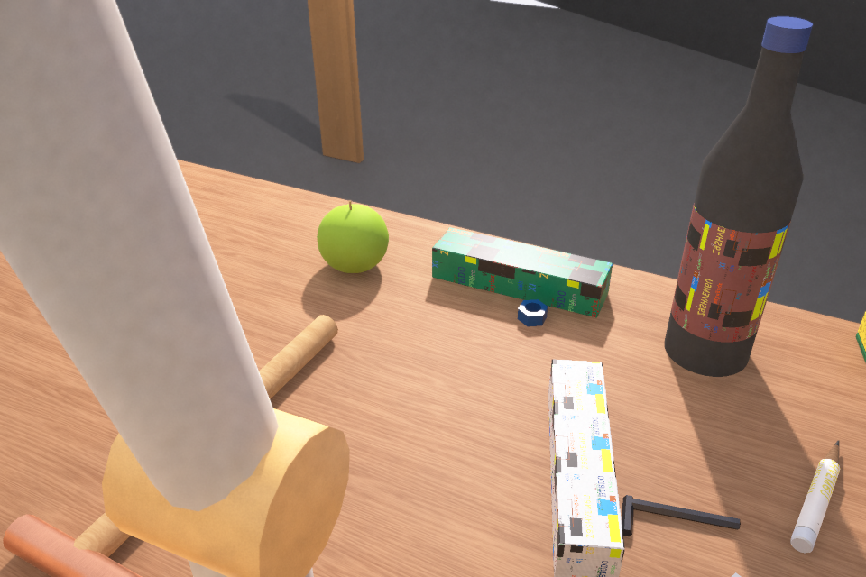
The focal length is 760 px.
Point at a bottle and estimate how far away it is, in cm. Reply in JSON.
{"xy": [741, 216], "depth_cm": 59.0}
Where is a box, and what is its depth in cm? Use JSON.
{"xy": [583, 473], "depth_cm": 53.9}
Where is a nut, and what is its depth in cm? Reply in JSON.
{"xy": [532, 313], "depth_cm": 73.8}
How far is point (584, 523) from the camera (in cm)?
50.4
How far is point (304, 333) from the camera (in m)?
0.697
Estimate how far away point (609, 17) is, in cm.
475.1
